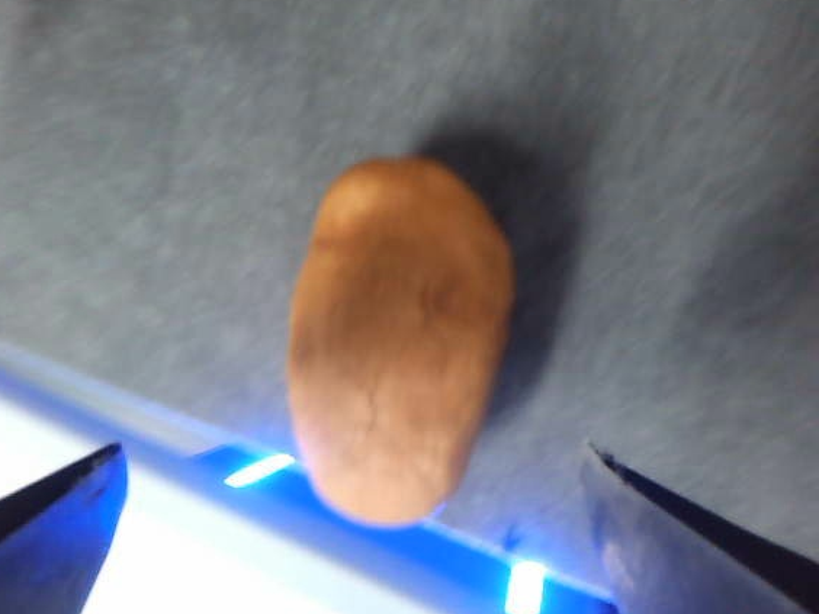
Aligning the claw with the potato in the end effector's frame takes 0.9 cm right and 1.6 cm up.
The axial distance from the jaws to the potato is 2.8 cm.
